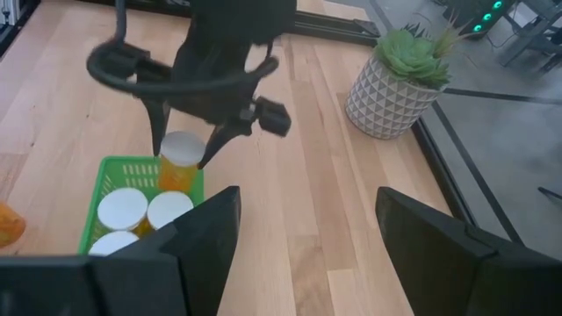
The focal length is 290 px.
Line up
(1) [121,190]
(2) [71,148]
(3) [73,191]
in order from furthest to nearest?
1. (2) [71,148]
2. (3) [73,191]
3. (1) [121,190]

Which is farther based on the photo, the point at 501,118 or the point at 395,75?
the point at 501,118

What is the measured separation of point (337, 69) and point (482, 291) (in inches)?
24.70

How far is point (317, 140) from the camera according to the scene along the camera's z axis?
49.8 centimetres

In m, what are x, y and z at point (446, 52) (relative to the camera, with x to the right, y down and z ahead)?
(0.265, -0.170, 0.454)

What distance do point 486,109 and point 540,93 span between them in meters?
0.934

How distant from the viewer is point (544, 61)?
10.365 ft

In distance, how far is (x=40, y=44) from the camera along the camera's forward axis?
471mm

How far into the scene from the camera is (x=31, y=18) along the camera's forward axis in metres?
0.498

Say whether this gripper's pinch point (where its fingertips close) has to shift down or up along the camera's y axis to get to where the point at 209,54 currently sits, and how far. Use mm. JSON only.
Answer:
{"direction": "up", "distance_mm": 92}

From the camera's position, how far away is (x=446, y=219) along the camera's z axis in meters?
0.075

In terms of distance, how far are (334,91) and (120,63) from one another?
43.4 cm

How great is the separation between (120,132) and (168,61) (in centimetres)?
17.5

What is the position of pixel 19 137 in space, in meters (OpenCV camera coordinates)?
(-0.344, -0.028, 0.371)

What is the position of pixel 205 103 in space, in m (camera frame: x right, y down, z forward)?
(-0.057, -0.041, 0.214)

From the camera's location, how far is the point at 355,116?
0.529 metres

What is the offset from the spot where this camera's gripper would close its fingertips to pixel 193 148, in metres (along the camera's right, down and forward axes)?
(-0.102, -0.029, 0.188)

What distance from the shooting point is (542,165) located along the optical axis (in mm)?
2127

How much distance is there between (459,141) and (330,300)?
2133mm

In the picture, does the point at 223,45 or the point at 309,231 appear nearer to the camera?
the point at 223,45

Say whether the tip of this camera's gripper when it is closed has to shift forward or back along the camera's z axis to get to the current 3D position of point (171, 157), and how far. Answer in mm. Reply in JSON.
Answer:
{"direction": "forward", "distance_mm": 173}

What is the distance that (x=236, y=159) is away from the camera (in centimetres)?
43.5

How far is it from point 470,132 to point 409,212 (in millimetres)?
2512

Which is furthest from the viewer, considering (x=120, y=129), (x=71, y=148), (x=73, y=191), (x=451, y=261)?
(x=120, y=129)

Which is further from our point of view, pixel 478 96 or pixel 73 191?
pixel 478 96

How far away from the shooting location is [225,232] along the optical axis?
3.63 inches

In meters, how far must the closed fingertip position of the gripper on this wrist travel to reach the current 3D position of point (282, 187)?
0.316
